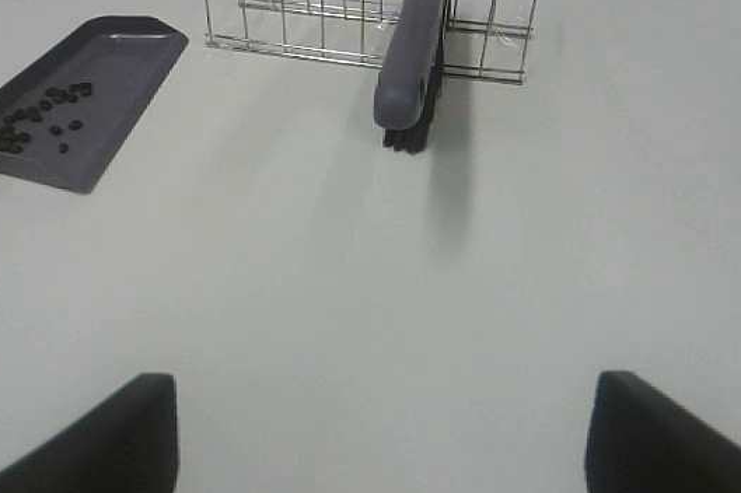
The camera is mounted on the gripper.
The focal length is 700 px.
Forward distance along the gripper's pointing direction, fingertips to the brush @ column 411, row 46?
35.9 cm.

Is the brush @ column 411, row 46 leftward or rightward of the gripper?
For the brush @ column 411, row 46, it's right.

